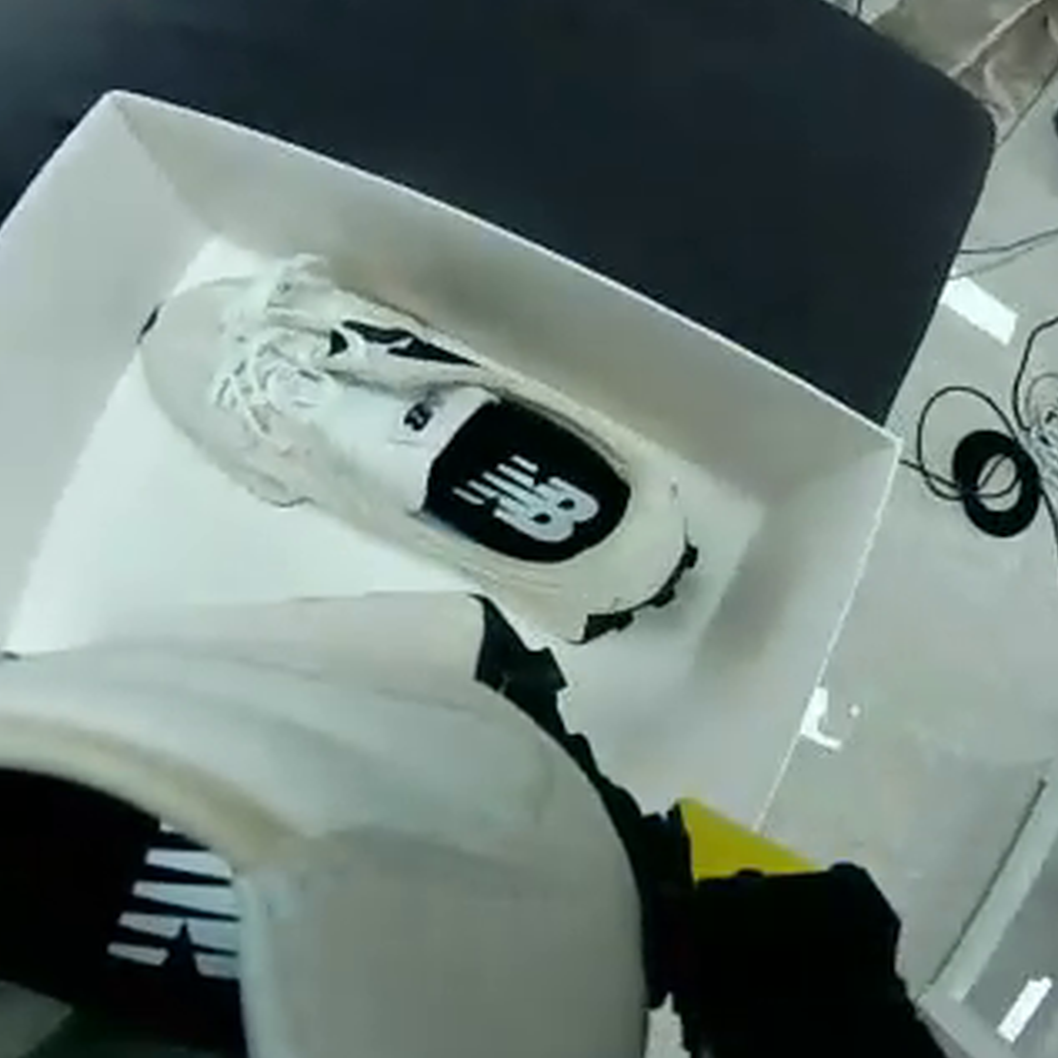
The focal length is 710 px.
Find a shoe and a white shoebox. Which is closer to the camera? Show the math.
Shoe: at (332, 402), depth ~ 25.6 cm
White shoebox: at (41, 495), depth ~ 30.7 cm
Comparison: 25.6 < 30.7
Closer to the camera: shoe
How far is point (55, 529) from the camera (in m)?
0.32
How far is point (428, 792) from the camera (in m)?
0.07
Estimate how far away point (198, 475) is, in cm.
33.4
